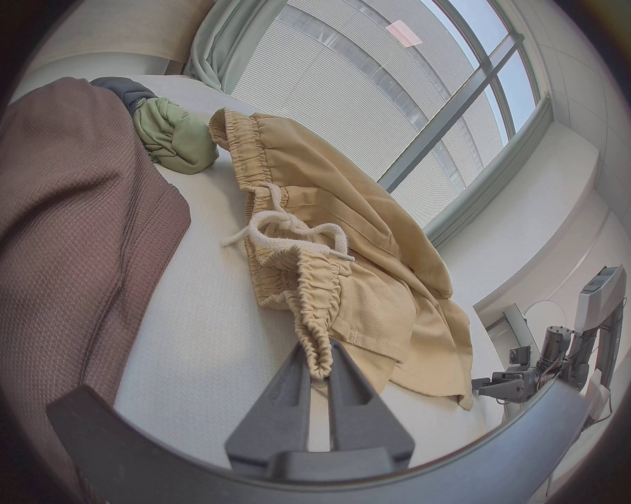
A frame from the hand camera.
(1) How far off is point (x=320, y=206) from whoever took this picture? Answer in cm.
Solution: 15
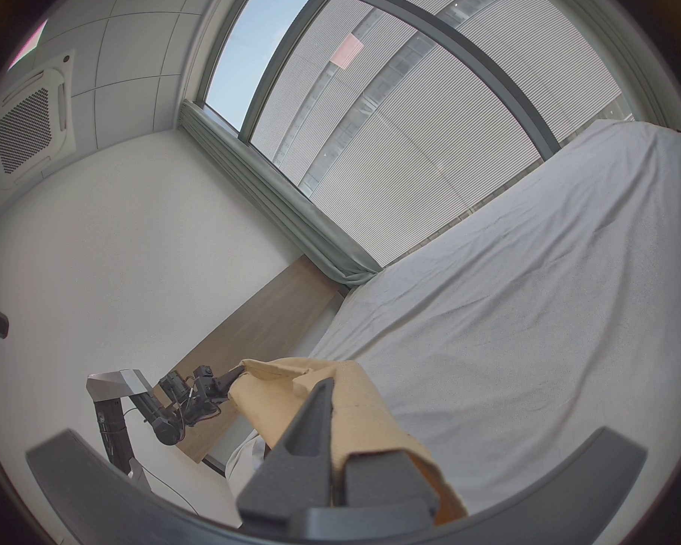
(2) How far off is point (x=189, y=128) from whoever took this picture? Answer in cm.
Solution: 131
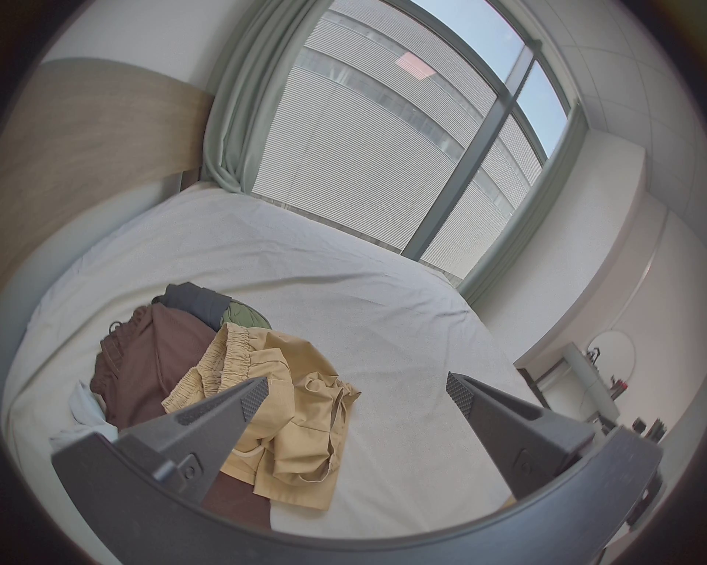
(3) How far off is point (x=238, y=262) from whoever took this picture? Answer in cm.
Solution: 51
